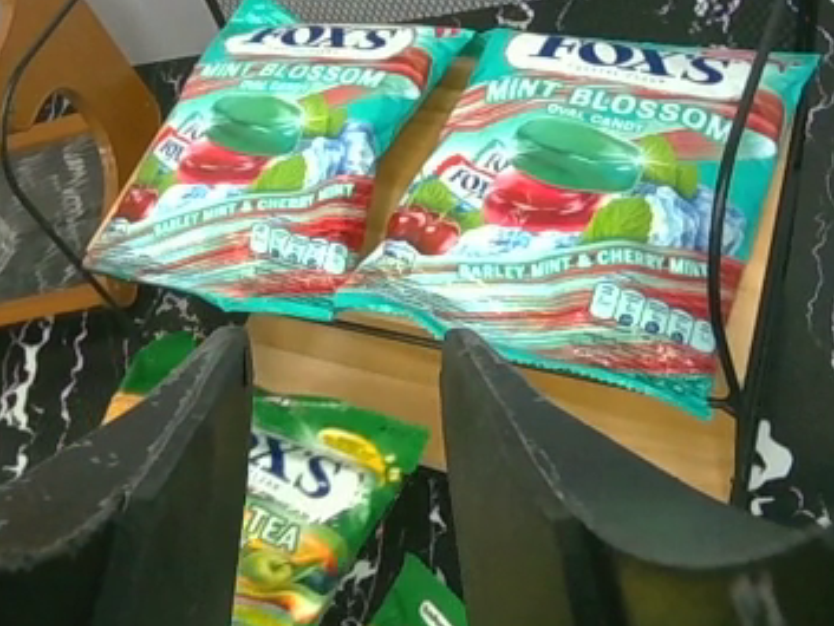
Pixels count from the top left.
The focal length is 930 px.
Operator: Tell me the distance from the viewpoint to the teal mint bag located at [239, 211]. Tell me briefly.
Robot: 36.8 cm or so.
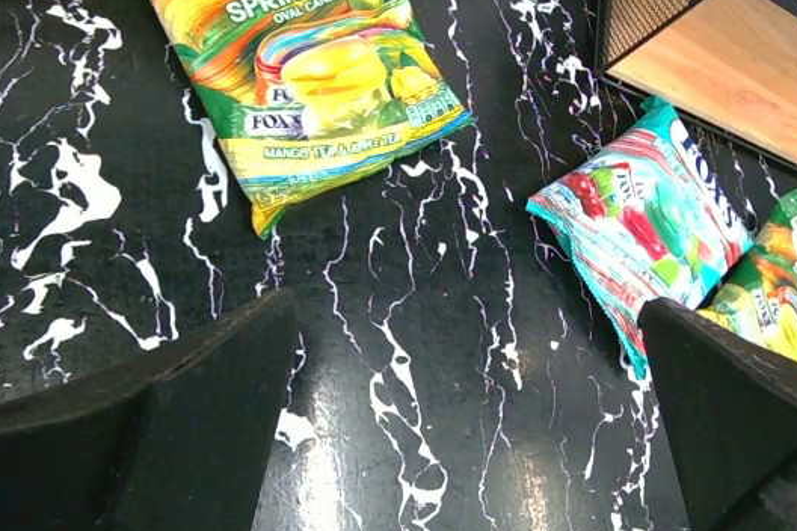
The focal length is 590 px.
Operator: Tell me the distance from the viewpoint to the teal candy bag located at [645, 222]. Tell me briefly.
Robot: 37.4 cm or so.
